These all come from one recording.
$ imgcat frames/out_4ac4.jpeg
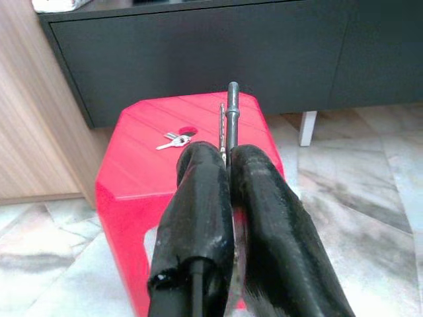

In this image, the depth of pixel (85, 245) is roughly 78 cm.
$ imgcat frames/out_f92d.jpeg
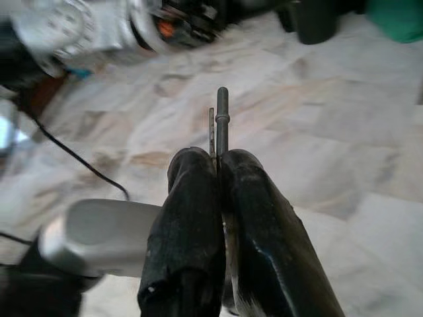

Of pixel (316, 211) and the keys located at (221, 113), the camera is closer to the keys located at (221, 113).
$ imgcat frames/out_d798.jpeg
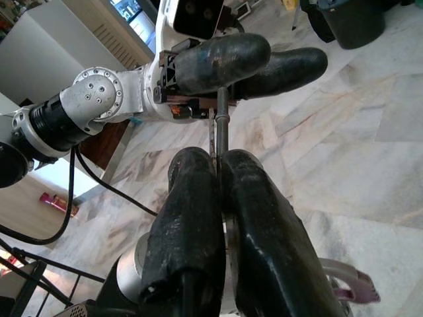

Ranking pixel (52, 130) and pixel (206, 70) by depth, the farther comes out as pixel (52, 130).
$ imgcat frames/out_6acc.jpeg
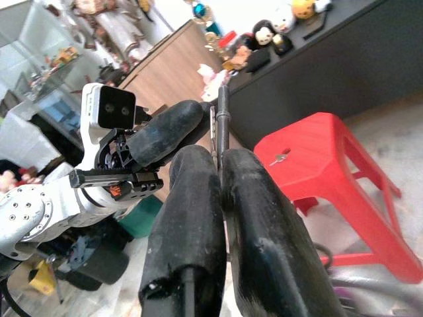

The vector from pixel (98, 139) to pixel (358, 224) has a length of 61 cm.
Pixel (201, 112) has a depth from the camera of 19 cm.
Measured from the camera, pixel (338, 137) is 69 cm away.
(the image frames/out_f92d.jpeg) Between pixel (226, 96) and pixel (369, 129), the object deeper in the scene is pixel (369, 129).
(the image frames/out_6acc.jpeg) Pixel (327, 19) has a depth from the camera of 88 cm.
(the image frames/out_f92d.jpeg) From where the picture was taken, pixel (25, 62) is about 24 cm away.
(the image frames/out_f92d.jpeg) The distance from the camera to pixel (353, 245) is 81 cm.
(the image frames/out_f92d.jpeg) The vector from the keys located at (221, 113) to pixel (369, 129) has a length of 95 cm.
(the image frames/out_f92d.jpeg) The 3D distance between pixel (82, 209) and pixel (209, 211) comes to 30 cm.
